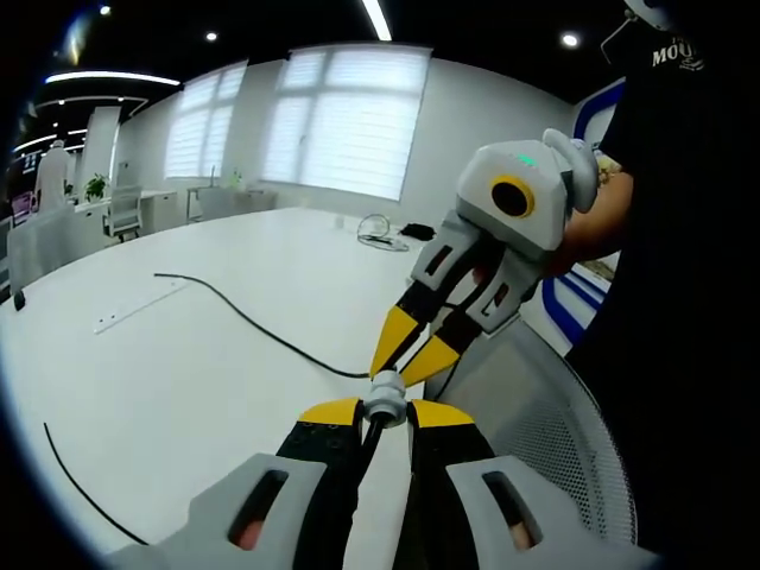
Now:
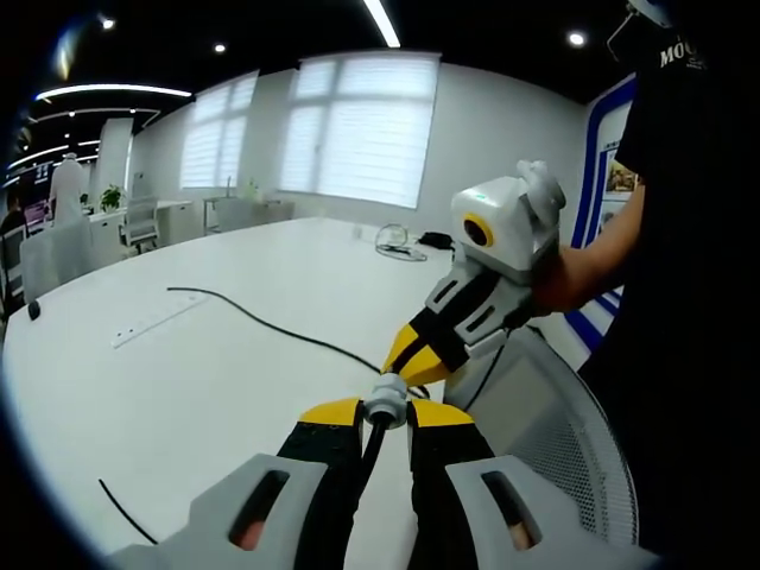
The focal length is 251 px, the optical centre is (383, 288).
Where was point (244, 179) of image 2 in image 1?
[228, 169]
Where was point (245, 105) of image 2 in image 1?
[232, 94]
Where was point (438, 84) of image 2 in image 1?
[428, 79]
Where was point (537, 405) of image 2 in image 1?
[522, 394]
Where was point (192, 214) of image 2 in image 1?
[176, 203]
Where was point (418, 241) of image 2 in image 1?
[400, 232]
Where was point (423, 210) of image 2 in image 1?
[406, 202]
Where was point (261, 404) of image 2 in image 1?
[239, 392]
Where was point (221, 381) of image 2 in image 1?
[198, 369]
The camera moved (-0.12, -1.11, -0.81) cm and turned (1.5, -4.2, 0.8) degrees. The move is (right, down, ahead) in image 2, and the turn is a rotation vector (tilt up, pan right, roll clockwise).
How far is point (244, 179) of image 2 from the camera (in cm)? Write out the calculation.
Match in image 1: (228, 169)
Lens distortion: too large to triangulate
Estimated depth ≈ 287.1 cm
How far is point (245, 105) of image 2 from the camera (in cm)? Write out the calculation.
Match in image 1: (232, 94)
Lens distortion: too large to triangulate
Estimated depth ≈ 252.3 cm
